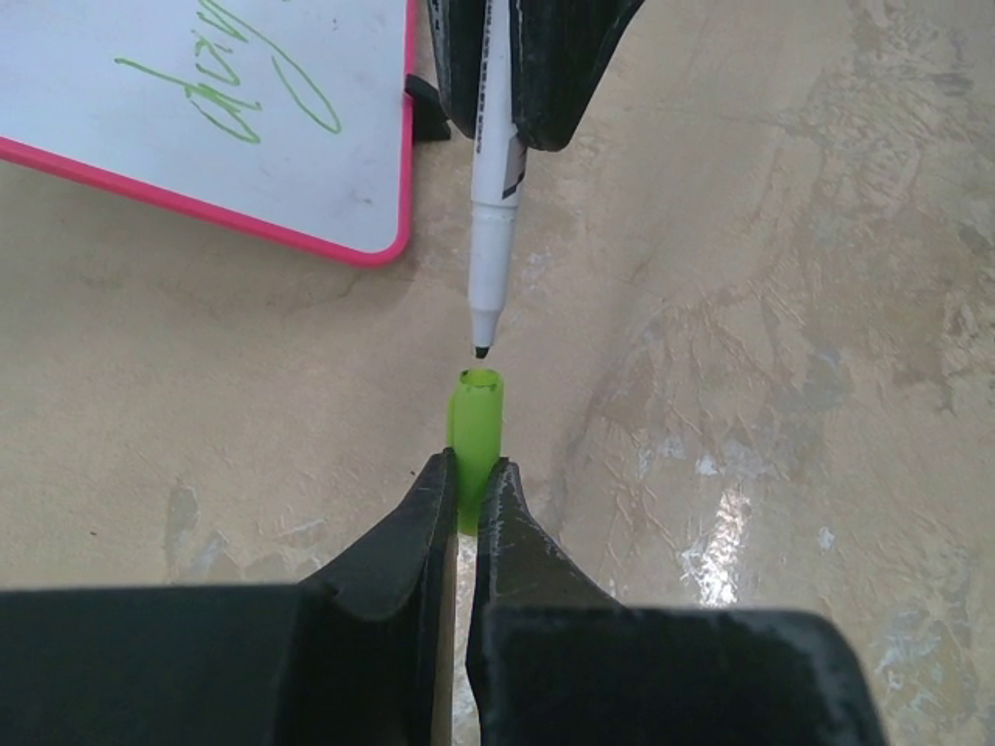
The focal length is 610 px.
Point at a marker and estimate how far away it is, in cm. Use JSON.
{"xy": [499, 151], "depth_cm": 10.8}
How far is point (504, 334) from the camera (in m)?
0.29
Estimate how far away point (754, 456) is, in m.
0.26
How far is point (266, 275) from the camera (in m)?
0.31
